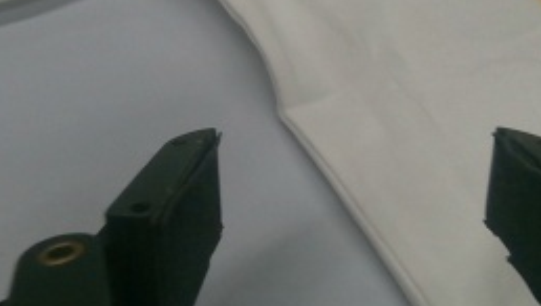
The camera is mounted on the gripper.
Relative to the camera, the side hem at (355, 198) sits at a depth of 14cm.
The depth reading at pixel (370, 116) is 17cm.
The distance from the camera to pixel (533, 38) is 20cm.
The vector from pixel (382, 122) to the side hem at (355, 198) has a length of 4cm.
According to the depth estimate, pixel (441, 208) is 14cm from the camera.
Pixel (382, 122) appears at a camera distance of 16cm.
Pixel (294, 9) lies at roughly 20cm from the camera.
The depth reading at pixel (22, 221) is 13cm.
